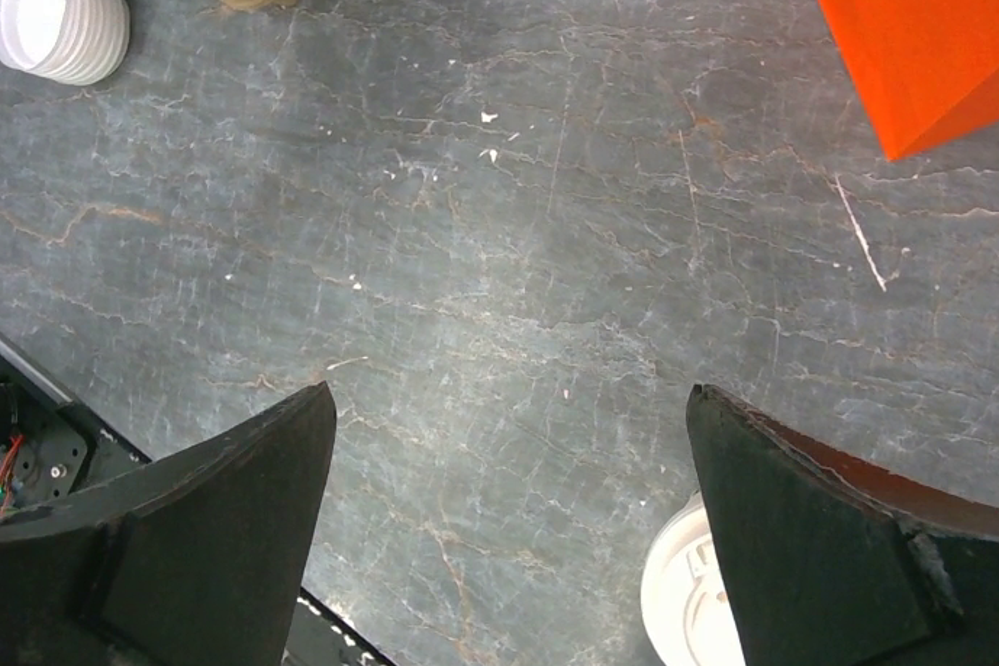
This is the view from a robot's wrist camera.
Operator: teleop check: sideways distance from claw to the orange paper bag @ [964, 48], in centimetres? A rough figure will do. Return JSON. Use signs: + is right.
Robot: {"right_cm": 17}
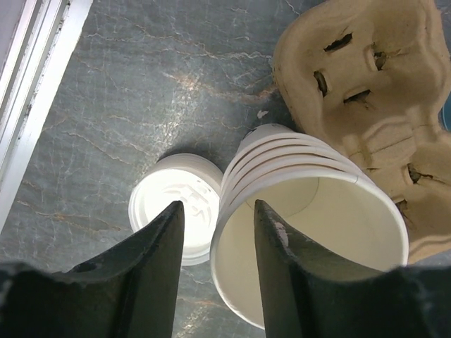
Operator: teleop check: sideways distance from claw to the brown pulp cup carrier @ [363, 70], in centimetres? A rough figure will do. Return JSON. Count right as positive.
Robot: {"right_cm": 11}
